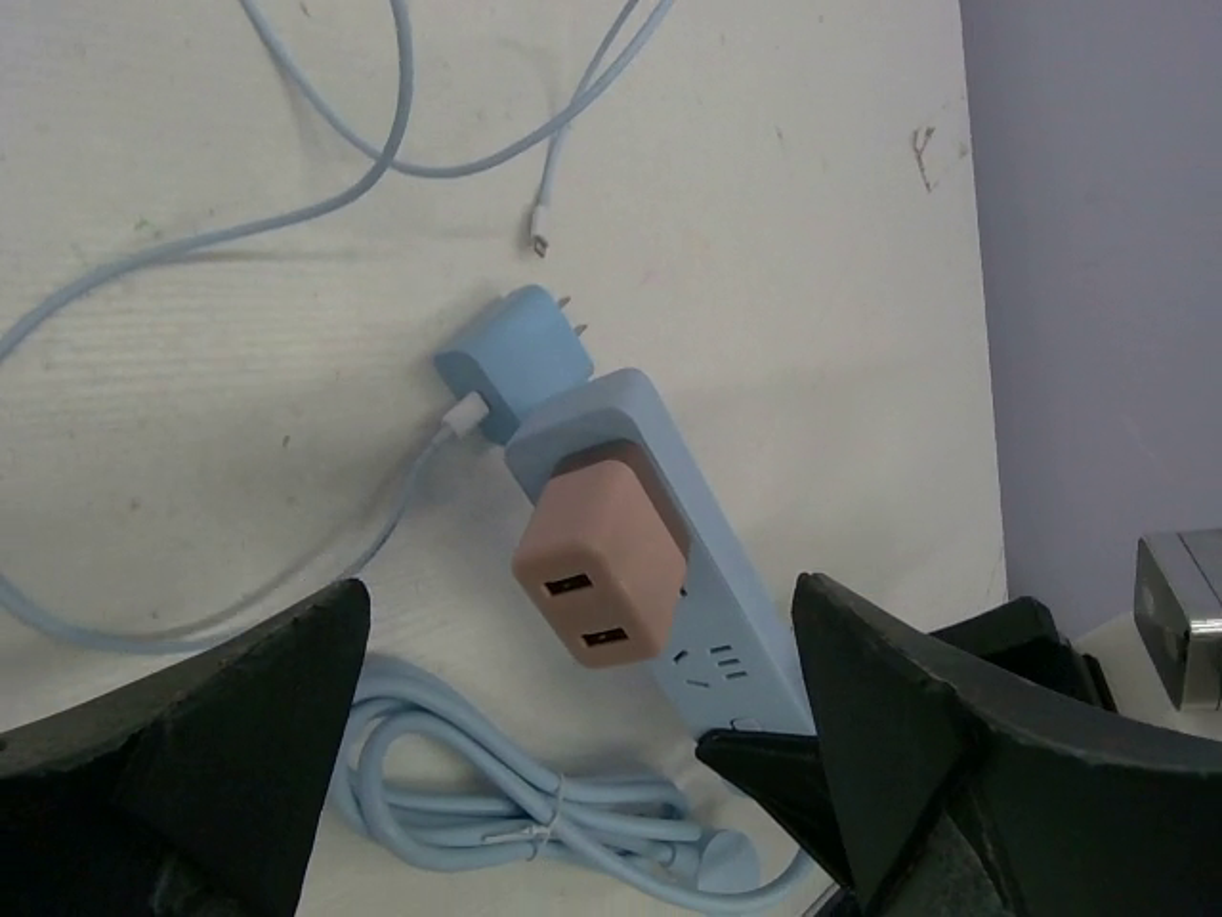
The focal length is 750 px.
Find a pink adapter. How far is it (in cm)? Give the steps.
Pixel: (596, 564)
Edges: (554, 478), (663, 647)
Size in pixels = √((663 − 554)² + (647 − 478)²) = 201 px
Actual size ≈ 4.9 cm
Depth = focal length × actual size / size in pixels = 750 × 4.9 / 201 = 18.3 cm
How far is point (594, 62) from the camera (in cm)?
31.6
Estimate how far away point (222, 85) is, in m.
0.22
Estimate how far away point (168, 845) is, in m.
0.08
